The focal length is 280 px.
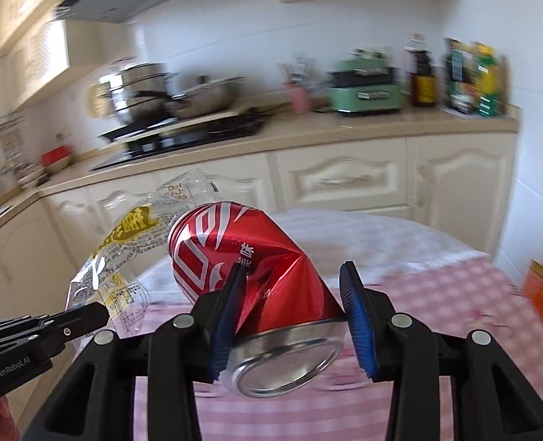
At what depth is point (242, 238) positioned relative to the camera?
0.381 ft

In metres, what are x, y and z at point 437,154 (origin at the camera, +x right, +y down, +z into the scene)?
(0.488, -0.189, 0.689)

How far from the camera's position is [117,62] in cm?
89.1

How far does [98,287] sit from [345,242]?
13.03 inches

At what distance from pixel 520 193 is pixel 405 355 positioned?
38.66 inches

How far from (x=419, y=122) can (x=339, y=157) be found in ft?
0.845

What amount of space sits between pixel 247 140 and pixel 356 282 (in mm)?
741

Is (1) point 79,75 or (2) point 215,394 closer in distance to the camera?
(2) point 215,394

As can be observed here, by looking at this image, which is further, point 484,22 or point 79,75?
point 79,75

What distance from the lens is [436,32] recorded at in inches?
35.38

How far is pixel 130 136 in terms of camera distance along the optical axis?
3.170ft

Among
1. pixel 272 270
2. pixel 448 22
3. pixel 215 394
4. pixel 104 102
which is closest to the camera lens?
pixel 272 270

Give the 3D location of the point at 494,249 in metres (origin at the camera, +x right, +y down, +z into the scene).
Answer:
(0.872, 0.136, 0.820)

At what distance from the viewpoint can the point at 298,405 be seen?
0.670 feet

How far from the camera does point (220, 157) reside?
31.55 inches

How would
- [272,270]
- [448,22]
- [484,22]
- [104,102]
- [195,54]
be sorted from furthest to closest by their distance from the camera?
[104,102], [195,54], [448,22], [484,22], [272,270]

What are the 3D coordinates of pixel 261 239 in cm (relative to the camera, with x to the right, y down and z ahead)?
(-0.4, 0.8, 11.4)

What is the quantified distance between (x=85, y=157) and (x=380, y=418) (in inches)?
81.06

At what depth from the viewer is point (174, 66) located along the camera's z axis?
1.196m

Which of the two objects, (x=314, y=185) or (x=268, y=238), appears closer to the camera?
(x=268, y=238)

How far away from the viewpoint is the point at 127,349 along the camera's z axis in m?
0.072

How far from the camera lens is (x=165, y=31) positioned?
1108 mm

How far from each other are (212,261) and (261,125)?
904mm
